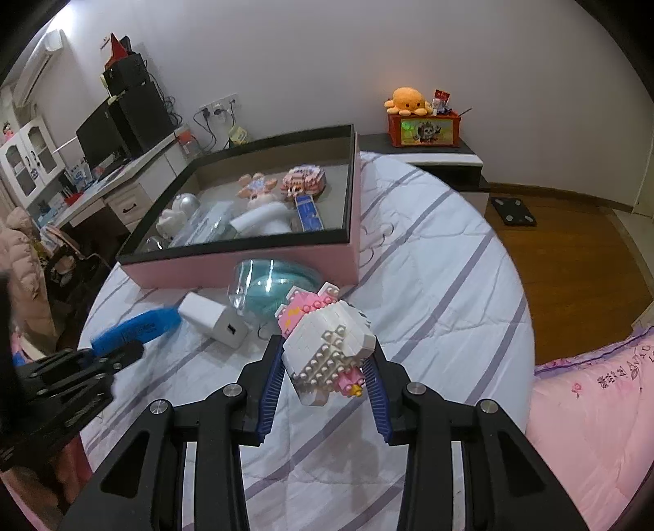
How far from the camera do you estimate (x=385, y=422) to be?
2.66 inches

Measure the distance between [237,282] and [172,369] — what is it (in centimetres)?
10.7

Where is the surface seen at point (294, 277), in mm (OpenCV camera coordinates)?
(-20, -2, 179)

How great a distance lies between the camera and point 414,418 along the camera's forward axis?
0.215ft

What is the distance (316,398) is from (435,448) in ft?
0.202

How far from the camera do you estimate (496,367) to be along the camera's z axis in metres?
0.136

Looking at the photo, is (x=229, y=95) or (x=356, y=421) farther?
(x=229, y=95)

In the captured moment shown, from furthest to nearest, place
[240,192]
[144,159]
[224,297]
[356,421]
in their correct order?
[144,159] → [240,192] → [224,297] → [356,421]

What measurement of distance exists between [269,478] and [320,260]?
0.160 m

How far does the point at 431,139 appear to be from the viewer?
94.1 cm

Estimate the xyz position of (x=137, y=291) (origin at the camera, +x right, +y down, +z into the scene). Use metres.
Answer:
(-0.241, 0.015, 0.266)

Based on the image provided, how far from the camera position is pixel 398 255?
214 millimetres

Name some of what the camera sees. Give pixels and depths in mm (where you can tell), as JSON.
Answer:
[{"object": "clear case", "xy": [270, 286]}, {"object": "white charger", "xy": [214, 320], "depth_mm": 170}, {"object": "orange plush", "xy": [409, 102], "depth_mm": 825}, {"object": "monitor", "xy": [106, 143]}, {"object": "striped white cover", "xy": [429, 294], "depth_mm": 184}]

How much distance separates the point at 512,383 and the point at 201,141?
1.615 m

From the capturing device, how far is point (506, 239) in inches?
41.08

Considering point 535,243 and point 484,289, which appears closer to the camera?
point 484,289

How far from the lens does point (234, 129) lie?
3.497ft

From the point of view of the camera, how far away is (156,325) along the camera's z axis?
0.189 m
